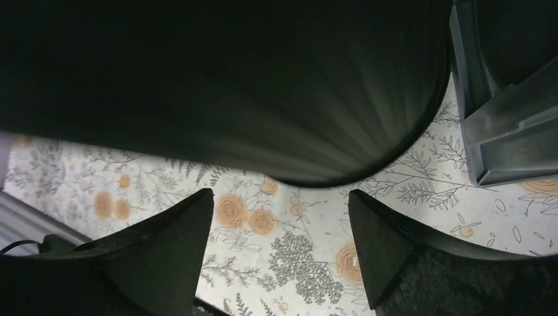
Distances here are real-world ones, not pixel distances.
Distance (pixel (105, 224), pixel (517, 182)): 48.2 centimeters
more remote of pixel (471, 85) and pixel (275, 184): pixel (275, 184)
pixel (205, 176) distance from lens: 34.1 centimeters
